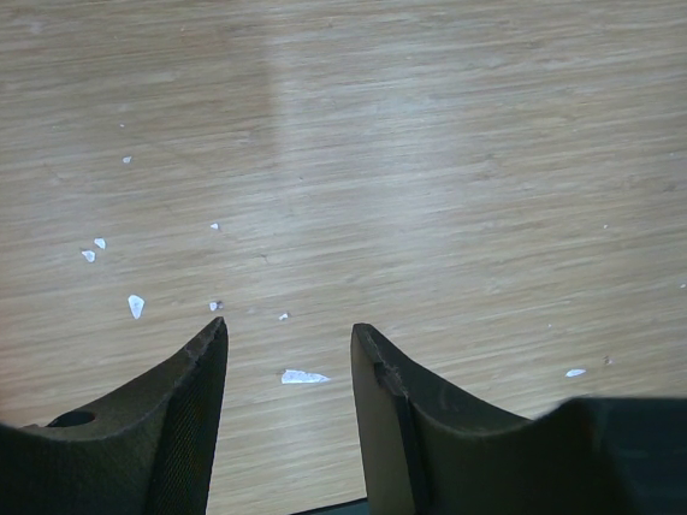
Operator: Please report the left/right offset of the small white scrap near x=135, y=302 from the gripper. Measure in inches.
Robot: 3.9 inches left
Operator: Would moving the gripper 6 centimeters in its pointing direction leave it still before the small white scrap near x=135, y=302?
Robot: yes
